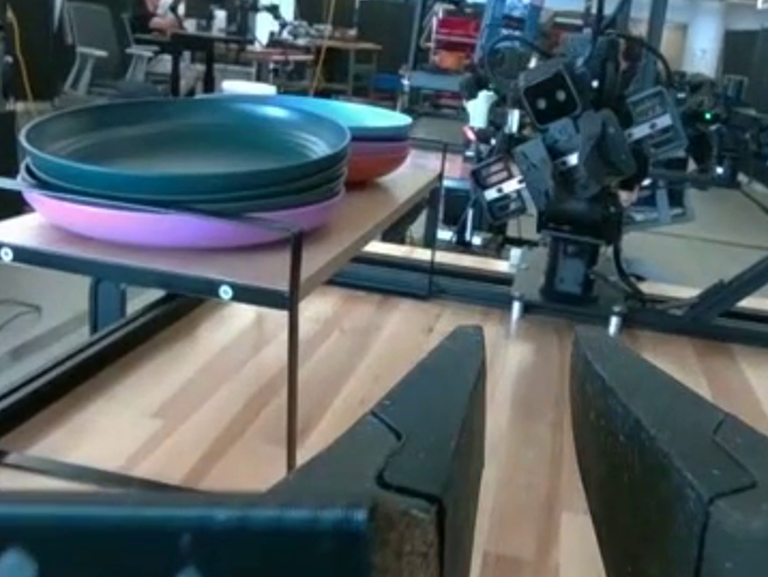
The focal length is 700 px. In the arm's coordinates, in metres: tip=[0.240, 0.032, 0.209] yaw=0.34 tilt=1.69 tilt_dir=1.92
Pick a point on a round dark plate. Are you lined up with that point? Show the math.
Round dark plate: pixel (164, 146)
Going straight down, the gripper lands: below the image
Offset right in the image ≈ -0.218 m
Offset up in the image ≈ 0.367 m
Image right, in the arm's axes = (cos(yaw), sin(yaw)) = (cos(0.34), sin(0.34)) = (0.943, 0.333)
Image up, in the arm's axes = (-sin(yaw), cos(yaw)) = (-0.333, 0.943)
Move = offset right · image right + offset up · image up = -0.218 · (0.943, 0.333) + 0.367 · (-0.333, 0.943) = (-0.328, 0.273) m
Goal = tip + move = (0.240, 0.032) + (-0.328, 0.273) = (-0.088, 0.305) m
Length of the move = √((-0.328)² + 0.273²) = 0.427 m
Lined up (within 0.02 m)? 0.427 ≥ 0.02, so no
